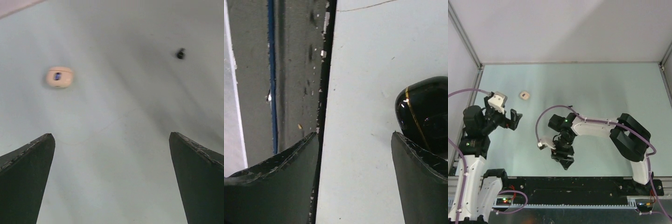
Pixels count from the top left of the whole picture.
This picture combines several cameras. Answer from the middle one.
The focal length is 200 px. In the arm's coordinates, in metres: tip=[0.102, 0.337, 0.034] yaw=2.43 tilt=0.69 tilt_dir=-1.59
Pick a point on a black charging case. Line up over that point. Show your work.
Black charging case: at (437, 116)
Spot straight below the gripper: (368, 123)
Error right in the image: about 0.055 m
Error up in the image: about 0.025 m
Image right, in the arm's axes = (cos(yaw), sin(yaw)) = (cos(2.43), sin(2.43)) = (-0.757, 0.653)
Image up, in the arm's axes = (-sin(yaw), cos(yaw)) = (-0.653, -0.757)
Move = error right * image right + error up * image up = 0.055 * (-0.757, 0.653) + 0.025 * (-0.653, -0.757) = (-0.058, 0.017) m
Goal = tip + move = (0.102, 0.337) + (-0.058, 0.017) = (0.044, 0.354) m
Distance to move = sqrt((-0.058)^2 + 0.017^2) = 0.060 m
Lined up before the move (within 0.02 m)? 0.060 >= 0.02, so no
